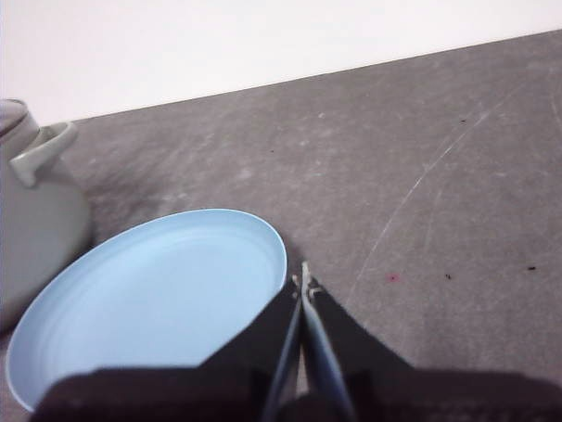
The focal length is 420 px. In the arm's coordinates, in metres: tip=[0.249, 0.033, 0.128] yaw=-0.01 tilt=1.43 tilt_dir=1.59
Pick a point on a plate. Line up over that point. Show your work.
Plate: pixel (148, 300)
Where the gripper would land: below the picture
Offset right in the picture ≈ -0.142 m
Offset up in the picture ≈ 0.141 m
Picture right, in the arm's axes = (cos(yaw), sin(yaw)) = (cos(-0.01), sin(-0.01)) = (1.000, -0.010)
Picture up, in the arm's axes = (-sin(yaw), cos(yaw)) = (0.010, 1.000)
Move = offset right · picture right + offset up · picture up = -0.142 · (1.000, -0.010) + 0.141 · (0.010, 1.000) = (-0.141, 0.142) m
Goal = tip + move = (0.249, 0.033) + (-0.141, 0.142) = (0.108, 0.175) m
Distance to move = √((-0.141)² + 0.142²) = 0.200 m
Lined up already (within 0.02 m)? 0.200 ≥ 0.02, so no
